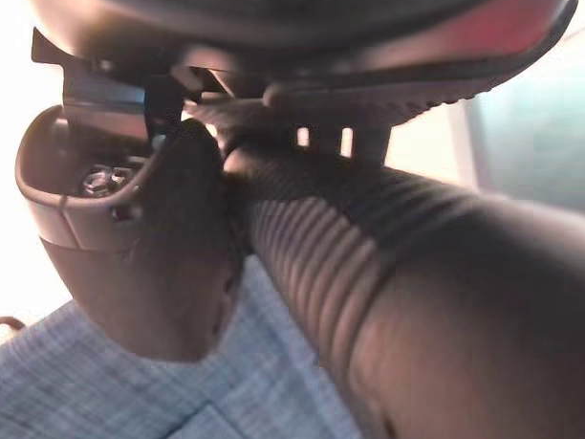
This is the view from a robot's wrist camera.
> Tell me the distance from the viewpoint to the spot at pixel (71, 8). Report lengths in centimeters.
3.9 centimeters
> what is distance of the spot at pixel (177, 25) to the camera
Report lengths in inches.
1.6 inches
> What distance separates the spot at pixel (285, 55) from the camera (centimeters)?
4.6 centimeters
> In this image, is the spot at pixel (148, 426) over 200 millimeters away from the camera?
No
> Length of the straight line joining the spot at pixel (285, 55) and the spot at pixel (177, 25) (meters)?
0.016 meters
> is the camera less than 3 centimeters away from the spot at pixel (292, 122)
No
